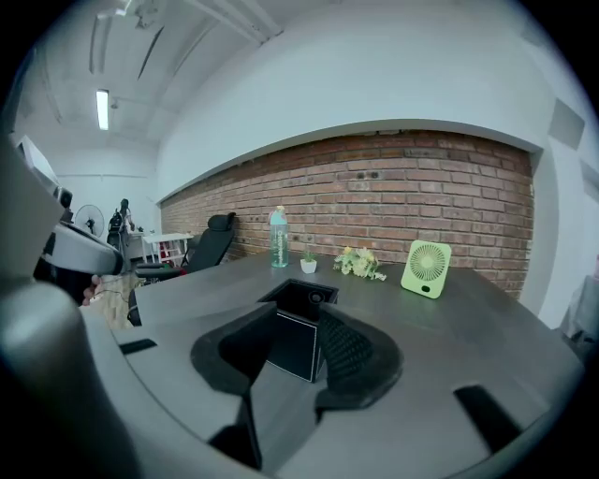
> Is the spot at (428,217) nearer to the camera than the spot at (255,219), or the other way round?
The spot at (428,217) is nearer.
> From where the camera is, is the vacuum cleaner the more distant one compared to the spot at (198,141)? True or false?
I'd need a view that shows the vacuum cleaner, and this one doesn't.
